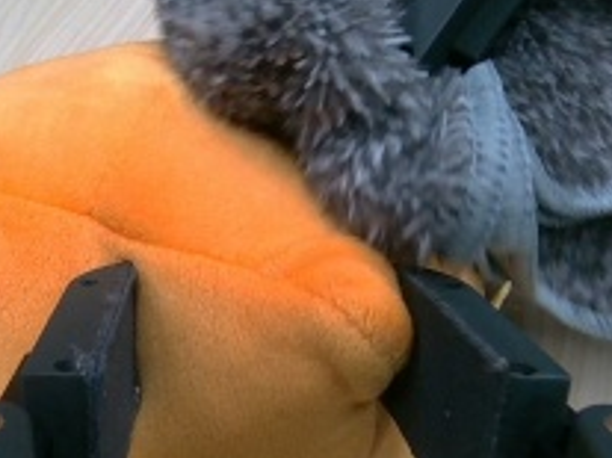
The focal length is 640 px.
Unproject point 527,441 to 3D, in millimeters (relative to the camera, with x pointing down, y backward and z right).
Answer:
(23, -71, 23)

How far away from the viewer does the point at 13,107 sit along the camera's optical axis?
4.04 inches

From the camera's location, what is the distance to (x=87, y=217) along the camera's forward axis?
9.8cm

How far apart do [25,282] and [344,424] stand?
53 mm

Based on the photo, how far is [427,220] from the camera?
4.47 inches

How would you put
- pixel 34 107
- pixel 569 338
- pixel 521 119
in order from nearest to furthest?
pixel 34 107
pixel 521 119
pixel 569 338

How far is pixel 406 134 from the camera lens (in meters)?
0.113

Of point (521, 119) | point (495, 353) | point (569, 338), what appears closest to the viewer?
point (495, 353)

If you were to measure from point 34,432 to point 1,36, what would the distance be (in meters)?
0.350

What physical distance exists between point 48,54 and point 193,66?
9.81 inches

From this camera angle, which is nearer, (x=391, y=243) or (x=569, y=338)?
(x=391, y=243)

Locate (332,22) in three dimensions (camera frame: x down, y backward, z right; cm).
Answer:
(-3.7, -11.8, 0.4)

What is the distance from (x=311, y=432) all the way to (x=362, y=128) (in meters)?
0.053

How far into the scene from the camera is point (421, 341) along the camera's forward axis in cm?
8.9

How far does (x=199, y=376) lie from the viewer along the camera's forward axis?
0.290 ft

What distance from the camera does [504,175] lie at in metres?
0.118

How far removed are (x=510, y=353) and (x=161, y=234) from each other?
0.051 metres

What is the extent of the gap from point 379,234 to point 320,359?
34mm

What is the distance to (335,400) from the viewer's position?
90 mm

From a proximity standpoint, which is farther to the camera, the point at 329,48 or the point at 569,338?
the point at 569,338

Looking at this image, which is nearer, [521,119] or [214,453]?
[214,453]

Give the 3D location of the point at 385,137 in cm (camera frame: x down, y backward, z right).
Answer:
(-1.5, -11.3, 1.3)

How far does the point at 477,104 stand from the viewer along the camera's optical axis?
119 mm
